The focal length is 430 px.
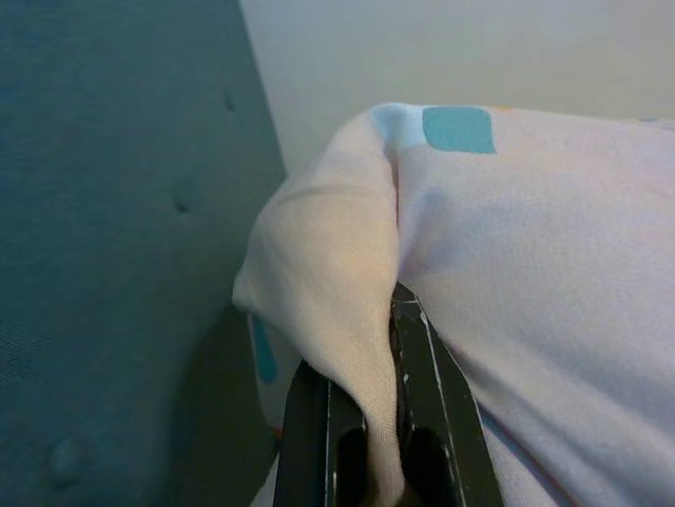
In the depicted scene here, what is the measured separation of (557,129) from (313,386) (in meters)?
0.105

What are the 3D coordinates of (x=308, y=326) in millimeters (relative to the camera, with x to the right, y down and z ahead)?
(-6, 13, 75)

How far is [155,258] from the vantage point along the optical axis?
0.407 metres

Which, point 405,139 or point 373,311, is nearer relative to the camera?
point 373,311

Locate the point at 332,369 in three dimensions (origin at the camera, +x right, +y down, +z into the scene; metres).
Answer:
(-0.001, 0.019, 0.070)

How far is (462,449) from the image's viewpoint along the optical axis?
0.064m

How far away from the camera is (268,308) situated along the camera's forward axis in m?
0.085

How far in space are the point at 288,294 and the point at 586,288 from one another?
6.0 cm

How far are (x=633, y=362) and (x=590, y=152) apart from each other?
0.065 m

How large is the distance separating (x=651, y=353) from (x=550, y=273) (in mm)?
23

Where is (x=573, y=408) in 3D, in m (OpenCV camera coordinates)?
(0.041, 0.027, 0.076)

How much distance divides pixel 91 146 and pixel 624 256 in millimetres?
365

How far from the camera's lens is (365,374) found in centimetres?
7.1

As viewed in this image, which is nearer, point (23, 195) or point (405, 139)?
point (405, 139)

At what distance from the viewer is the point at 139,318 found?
353 millimetres

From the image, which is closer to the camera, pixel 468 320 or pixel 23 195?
pixel 468 320

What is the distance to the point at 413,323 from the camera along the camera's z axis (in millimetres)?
83

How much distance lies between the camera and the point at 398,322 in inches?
3.25

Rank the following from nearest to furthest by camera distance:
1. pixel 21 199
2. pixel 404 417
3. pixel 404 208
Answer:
pixel 404 417 → pixel 404 208 → pixel 21 199

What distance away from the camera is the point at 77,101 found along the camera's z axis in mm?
332

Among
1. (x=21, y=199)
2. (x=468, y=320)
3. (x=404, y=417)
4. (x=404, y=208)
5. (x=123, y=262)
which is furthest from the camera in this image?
(x=123, y=262)

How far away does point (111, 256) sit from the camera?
332mm

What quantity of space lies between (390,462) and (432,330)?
0.025m
